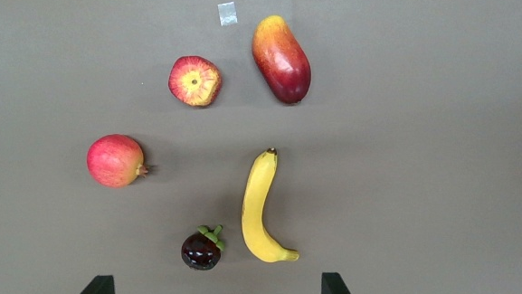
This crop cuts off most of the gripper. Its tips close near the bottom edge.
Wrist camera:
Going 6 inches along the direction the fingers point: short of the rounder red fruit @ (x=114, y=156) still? yes
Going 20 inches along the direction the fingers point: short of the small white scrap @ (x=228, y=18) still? no
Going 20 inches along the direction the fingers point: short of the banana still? no
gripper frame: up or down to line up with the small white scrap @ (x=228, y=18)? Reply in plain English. To aim directly at the small white scrap @ (x=228, y=18), the end effector must shift, in its own frame, up.
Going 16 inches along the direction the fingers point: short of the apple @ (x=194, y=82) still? no
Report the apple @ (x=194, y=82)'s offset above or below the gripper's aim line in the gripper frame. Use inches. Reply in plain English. The gripper's vertical error to the apple @ (x=194, y=82), expressed in its own frame, is 4.9 inches up.
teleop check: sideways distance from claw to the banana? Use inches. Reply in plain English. Close to 1.7 inches to the right.
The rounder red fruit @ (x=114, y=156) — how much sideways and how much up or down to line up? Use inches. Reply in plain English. The offset is 6.5 inches to the left and 1.0 inches up.
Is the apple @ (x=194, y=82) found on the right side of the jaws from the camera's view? no
